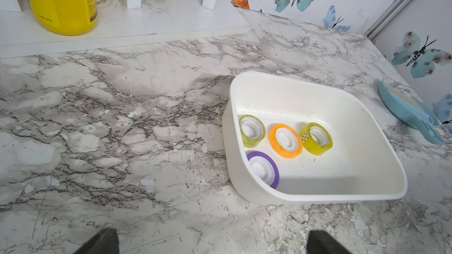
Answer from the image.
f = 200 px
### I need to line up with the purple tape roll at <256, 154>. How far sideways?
Right: 6.0 cm

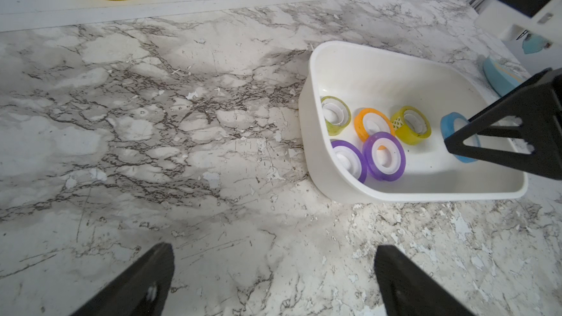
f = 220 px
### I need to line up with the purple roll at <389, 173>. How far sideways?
Right: 13.2 cm

